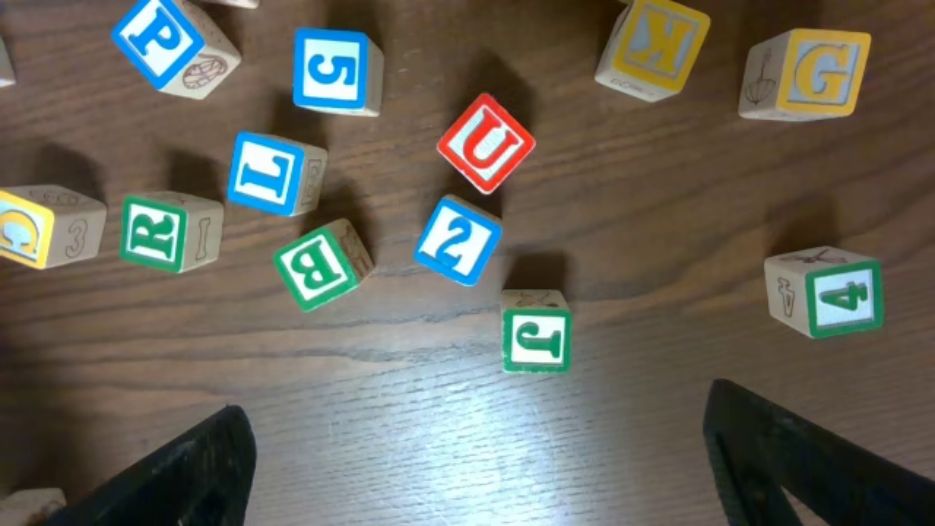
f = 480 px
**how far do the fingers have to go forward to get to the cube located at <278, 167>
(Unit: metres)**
about 0.126m

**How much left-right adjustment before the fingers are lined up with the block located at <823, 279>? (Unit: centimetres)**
right 15.0cm

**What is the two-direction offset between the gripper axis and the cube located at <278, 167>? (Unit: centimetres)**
left 7.9cm and up 2.4cm

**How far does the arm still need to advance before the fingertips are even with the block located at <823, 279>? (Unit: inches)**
about 4.1in

